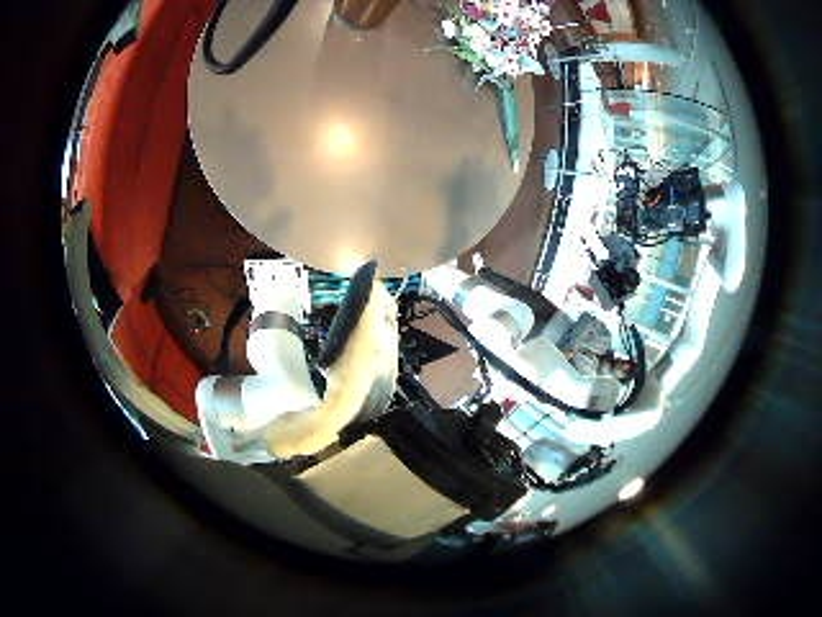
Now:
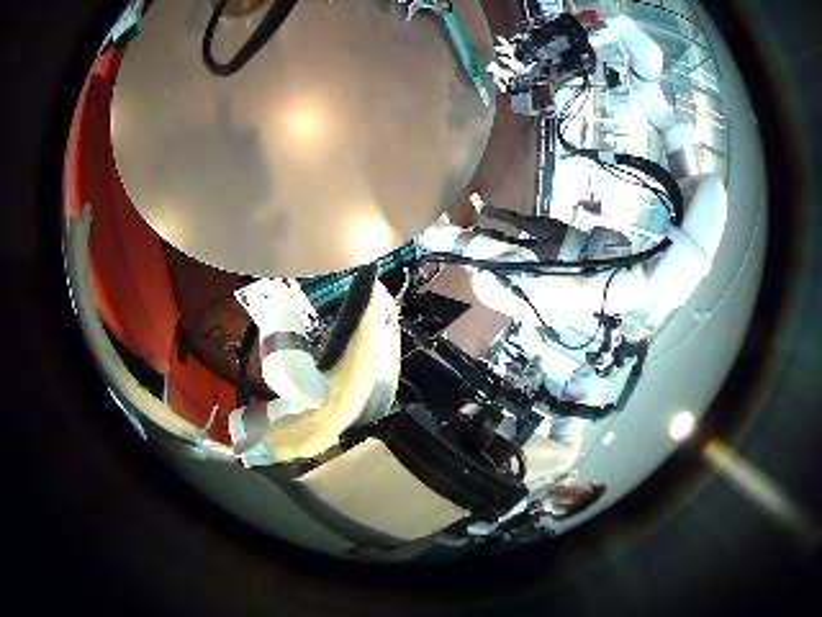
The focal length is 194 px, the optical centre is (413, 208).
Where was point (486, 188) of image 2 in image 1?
[489, 252]
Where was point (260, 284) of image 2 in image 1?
[273, 263]
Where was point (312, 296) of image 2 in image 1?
[312, 294]
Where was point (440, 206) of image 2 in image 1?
[455, 249]
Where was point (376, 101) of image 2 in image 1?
[433, 145]
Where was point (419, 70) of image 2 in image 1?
[472, 130]
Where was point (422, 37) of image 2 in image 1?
[481, 103]
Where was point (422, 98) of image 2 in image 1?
[467, 154]
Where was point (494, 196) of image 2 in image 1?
[495, 260]
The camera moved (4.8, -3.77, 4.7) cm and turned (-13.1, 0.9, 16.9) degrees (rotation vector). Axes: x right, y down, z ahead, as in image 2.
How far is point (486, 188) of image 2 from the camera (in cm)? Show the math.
In image 1: (489, 252)
Lens distortion: small
With the camera's turn undone = (489, 252) rotated by (13.1, -0.9, -16.9) degrees = (488, 184)
Shift in y = 184 - 188 = -4 px, too small to triangulate
Estimated depth: about 195.3 cm
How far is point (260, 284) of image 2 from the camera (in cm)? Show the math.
In image 1: (273, 263)
Lens distortion: too large to triangulate
Estimated depth: about 31.0 cm
